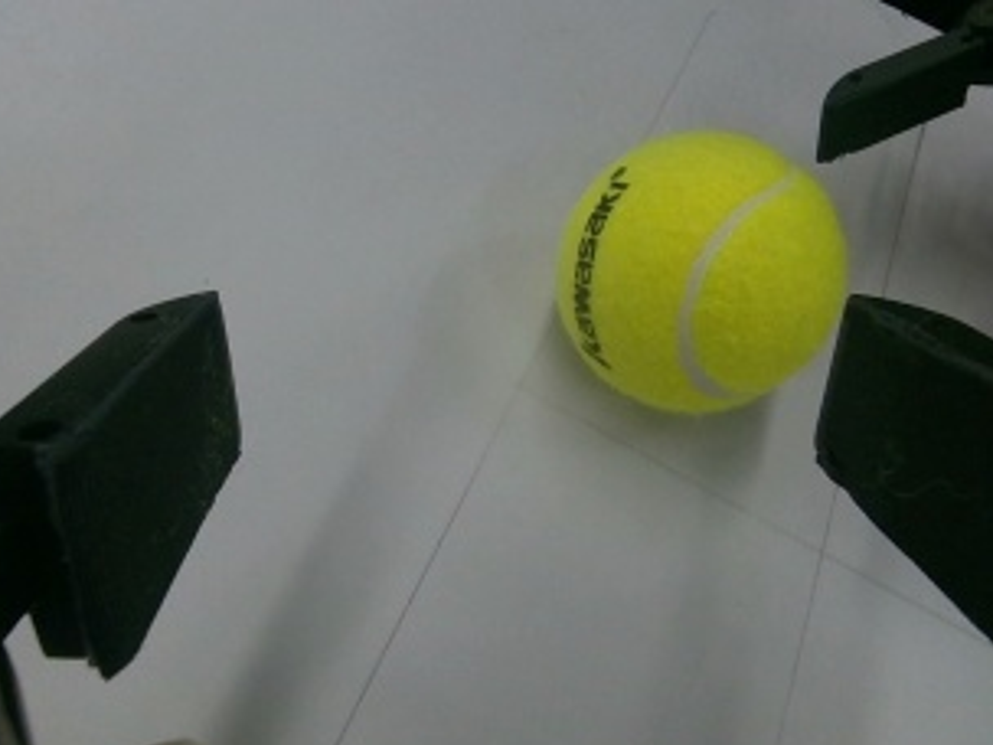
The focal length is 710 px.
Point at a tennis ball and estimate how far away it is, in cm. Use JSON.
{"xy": [700, 249], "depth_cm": 14.3}
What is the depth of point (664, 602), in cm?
17.4
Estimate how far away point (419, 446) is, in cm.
17.5
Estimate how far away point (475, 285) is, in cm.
19.8
